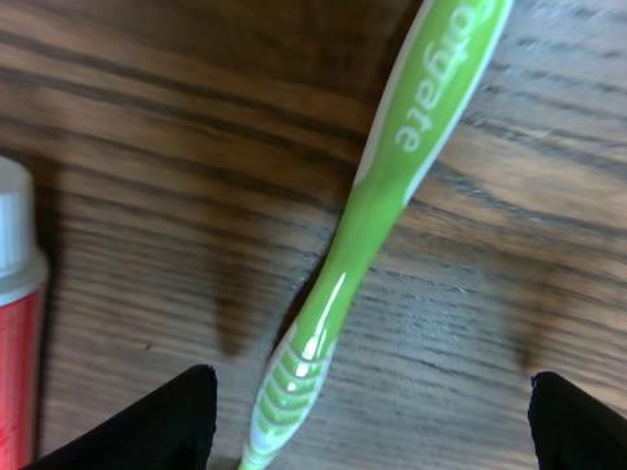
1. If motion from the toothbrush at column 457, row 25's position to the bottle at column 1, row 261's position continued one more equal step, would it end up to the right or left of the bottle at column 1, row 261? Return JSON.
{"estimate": "left"}
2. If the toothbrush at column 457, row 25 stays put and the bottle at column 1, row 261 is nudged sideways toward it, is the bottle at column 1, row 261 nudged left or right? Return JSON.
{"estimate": "right"}
